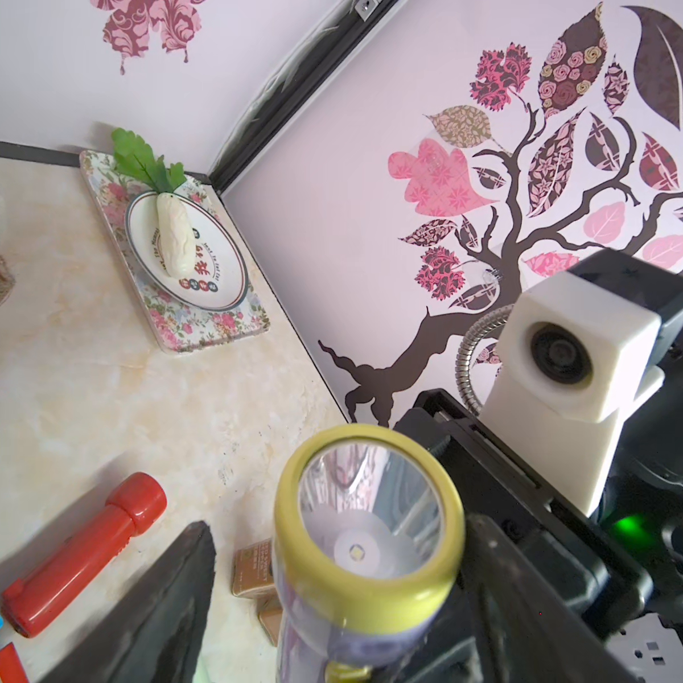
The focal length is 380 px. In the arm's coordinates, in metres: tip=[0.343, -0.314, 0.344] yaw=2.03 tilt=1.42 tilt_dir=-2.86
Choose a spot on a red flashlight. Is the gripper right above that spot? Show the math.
Red flashlight: pixel (38, 596)
Going straight down, the gripper lands at: (333, 543)
Gap right in the image ≈ 0.011 m (measured in the arm's xy plane; from this camera angle, the point appears left of the landing spot)
Gap up in the image ≈ 0.051 m (measured in the arm's xy plane; from this camera angle, the point appears below the landing spot)
Image right, in the arm's axes = (cos(yaw), sin(yaw)) = (cos(2.03), sin(2.03)) = (-0.443, 0.896)
Image up, in the arm's axes = (-sin(yaw), cos(yaw)) = (-0.896, -0.443)
Move = gap right · image right + gap up · image up = 0.011 · (-0.443, 0.896) + 0.051 · (-0.896, -0.443) = (-0.051, -0.013) m
Goal = tip + move = (0.343, -0.314) + (-0.051, -0.013) = (0.292, -0.327) m
Distance to move = √((-0.051)² + (-0.013)²) = 0.053 m
Lined up (within 0.02 m)? 0.053 ≥ 0.02, so no
